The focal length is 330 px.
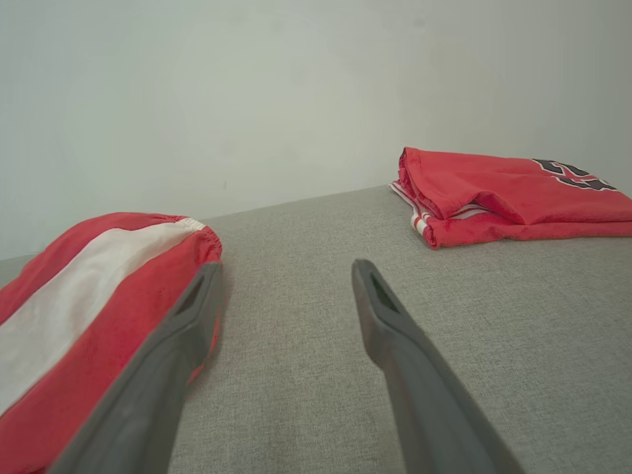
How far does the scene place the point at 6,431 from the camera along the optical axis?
0.441ft

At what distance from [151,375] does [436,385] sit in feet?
0.19

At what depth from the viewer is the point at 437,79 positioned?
57.5cm

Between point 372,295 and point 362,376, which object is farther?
point 362,376

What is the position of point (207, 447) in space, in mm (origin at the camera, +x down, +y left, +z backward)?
(116, 59, -164)

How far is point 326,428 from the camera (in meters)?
0.17

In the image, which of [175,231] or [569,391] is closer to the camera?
[569,391]

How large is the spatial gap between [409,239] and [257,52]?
1.371 feet

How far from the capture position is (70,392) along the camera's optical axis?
158mm

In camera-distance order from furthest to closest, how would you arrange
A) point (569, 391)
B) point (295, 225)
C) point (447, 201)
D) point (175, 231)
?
point (295, 225)
point (447, 201)
point (175, 231)
point (569, 391)

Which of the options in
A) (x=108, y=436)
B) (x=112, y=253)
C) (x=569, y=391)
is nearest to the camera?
(x=108, y=436)

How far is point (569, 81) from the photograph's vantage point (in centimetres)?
59.1

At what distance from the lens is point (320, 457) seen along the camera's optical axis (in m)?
0.15

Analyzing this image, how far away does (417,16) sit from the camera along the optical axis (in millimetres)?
537

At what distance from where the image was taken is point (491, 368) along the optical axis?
0.19 meters

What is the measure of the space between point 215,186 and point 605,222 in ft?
1.84

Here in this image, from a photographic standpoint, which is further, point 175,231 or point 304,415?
point 175,231

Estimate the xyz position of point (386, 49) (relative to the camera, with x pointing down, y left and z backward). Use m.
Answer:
(-0.306, -0.114, -0.552)

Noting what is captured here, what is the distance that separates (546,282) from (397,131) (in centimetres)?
42.4

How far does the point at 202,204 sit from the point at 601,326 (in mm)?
599

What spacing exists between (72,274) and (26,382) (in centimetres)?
6.4

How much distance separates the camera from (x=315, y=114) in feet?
1.91

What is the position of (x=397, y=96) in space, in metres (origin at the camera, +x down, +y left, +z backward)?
(-0.242, -0.141, -0.581)
